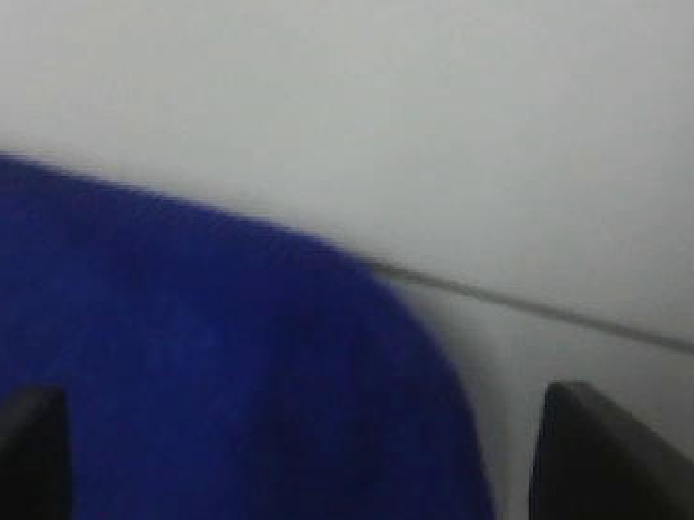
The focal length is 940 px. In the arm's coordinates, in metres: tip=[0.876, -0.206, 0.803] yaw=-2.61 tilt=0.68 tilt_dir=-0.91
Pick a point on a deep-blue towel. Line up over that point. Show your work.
Deep-blue towel: at (284, 509)
Spot straight below the gripper: (329, 474)
Offset right in the picture ≈ -0.009 m
Offset up in the picture ≈ -0.007 m
Picture right, in the arm's axes = (cos(yaw), sin(yaw)) = (cos(-2.61), sin(-2.61)) = (-0.862, -0.507)
Picture up, in the arm's axes = (-sin(yaw), cos(yaw)) = (0.507, -0.862)
Move = offset right × picture right + offset up × picture up = -0.009 × (-0.862, -0.507) + (-0.007) × (0.507, -0.862) = (0.004, 0.011) m
Target = tip + move = (0.876, -0.206) + (0.004, 0.011) = (0.880, -0.195) m
Length of the move = √(0.004² + 0.011²) = 0.012 m
Lined up to begin with (within 0.02 m)? 0.012 < 0.02, so yes
